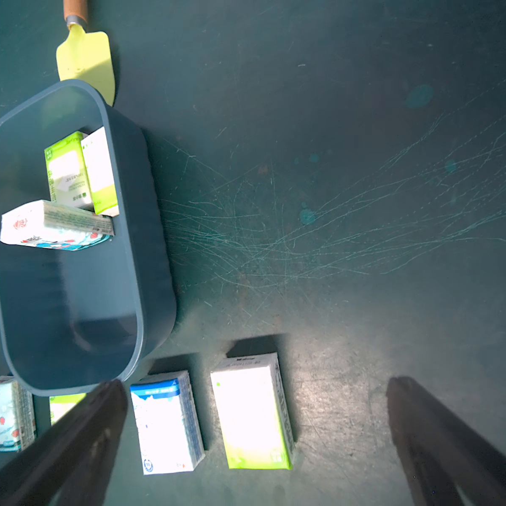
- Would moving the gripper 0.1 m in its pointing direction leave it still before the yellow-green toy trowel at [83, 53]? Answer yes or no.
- Yes
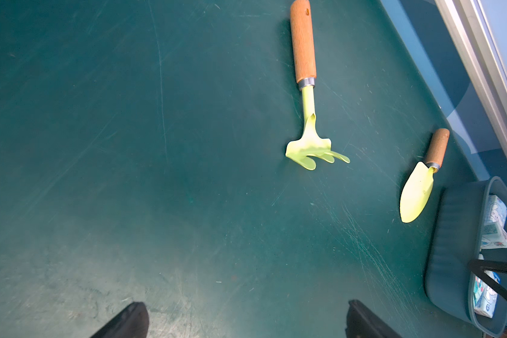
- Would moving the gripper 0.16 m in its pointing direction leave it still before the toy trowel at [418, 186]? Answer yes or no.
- Yes
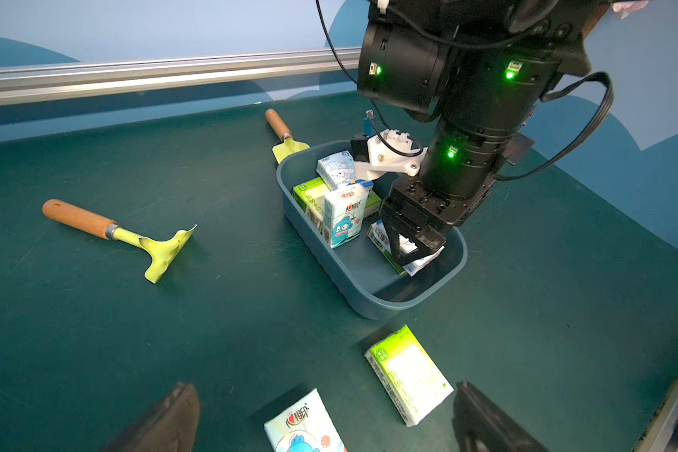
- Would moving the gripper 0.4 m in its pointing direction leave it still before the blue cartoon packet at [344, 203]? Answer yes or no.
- No
